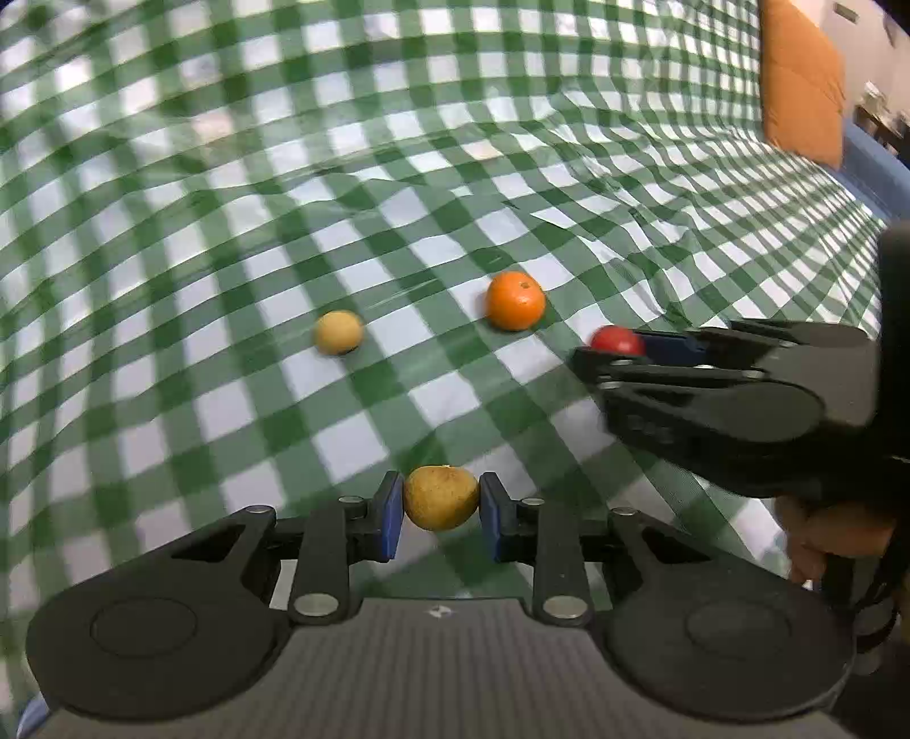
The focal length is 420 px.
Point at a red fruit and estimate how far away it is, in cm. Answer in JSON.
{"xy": [614, 340], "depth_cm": 21.1}
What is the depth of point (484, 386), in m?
0.247
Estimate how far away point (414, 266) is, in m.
0.302
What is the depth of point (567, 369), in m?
0.255
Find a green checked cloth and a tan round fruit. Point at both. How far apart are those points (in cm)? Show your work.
Green checked cloth: at (216, 175), depth ≈ 31.0 cm
Tan round fruit: at (441, 496), depth ≈ 13.5 cm
Gap in the image plane ≈ 30.2 cm
Depth gap = 31.0 - 13.5 = 17.5 cm
Distance = sqrt(gap in the image plane^2 + depth gap^2) = sqrt(30.2^2 + 17.5^2) = 34.9 cm
